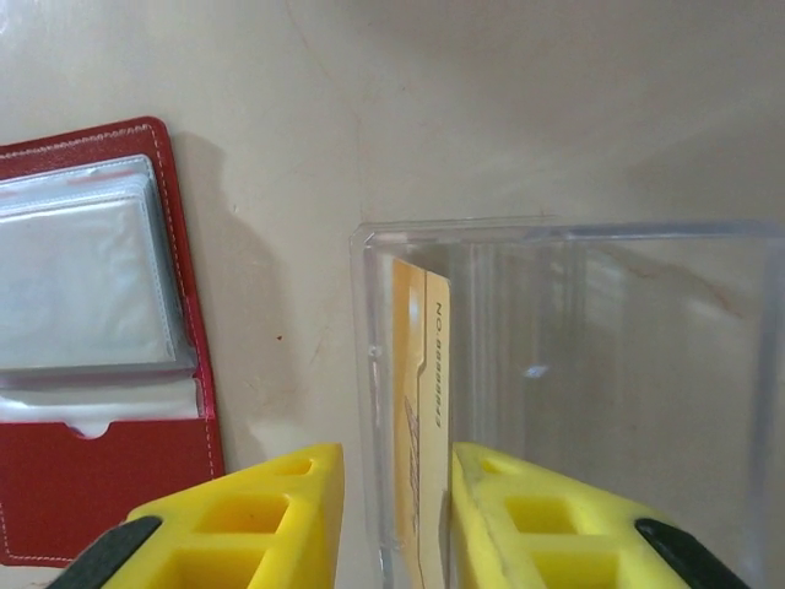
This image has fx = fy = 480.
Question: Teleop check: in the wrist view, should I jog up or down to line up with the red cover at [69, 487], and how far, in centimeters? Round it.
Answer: 8 down

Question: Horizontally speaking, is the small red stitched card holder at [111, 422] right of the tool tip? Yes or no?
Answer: no

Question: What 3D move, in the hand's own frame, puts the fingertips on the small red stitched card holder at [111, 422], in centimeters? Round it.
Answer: 10 left / 5 down / 6 forward

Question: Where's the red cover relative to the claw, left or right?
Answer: left

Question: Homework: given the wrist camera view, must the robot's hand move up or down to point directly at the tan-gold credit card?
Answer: up

